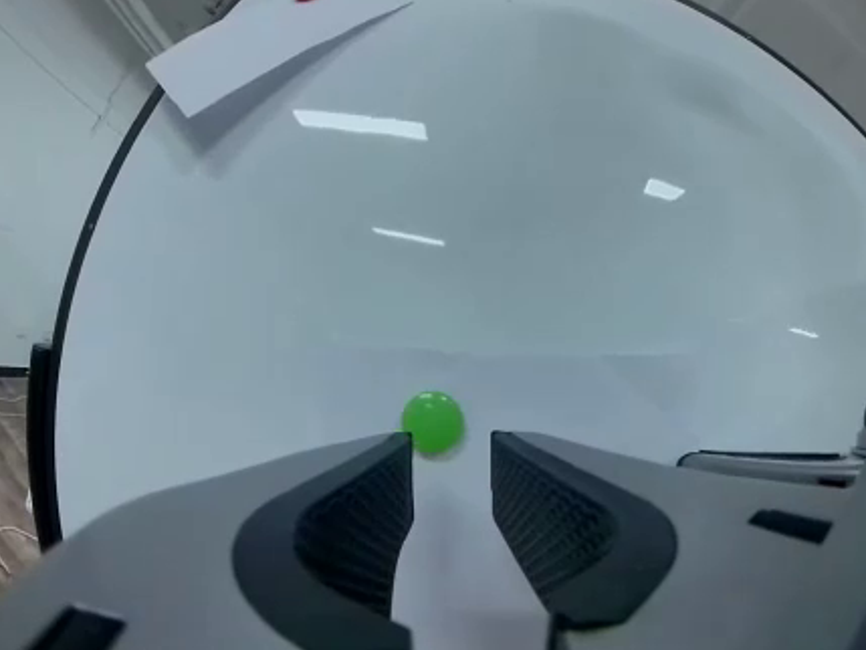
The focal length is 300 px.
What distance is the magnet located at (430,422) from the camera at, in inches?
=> 5 inches
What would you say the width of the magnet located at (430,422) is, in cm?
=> 3 centimeters
